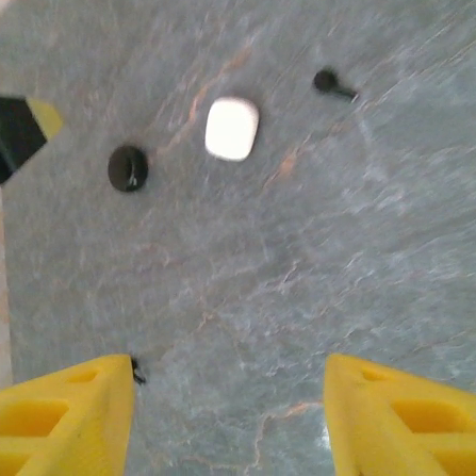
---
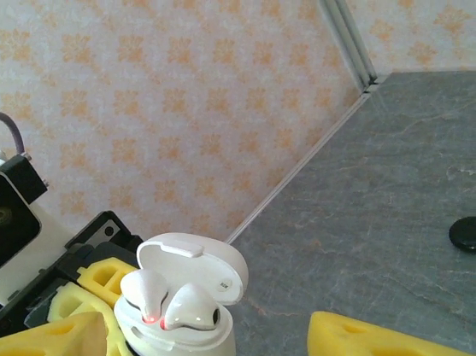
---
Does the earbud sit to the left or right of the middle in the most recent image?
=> left
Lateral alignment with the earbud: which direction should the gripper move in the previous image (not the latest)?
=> right
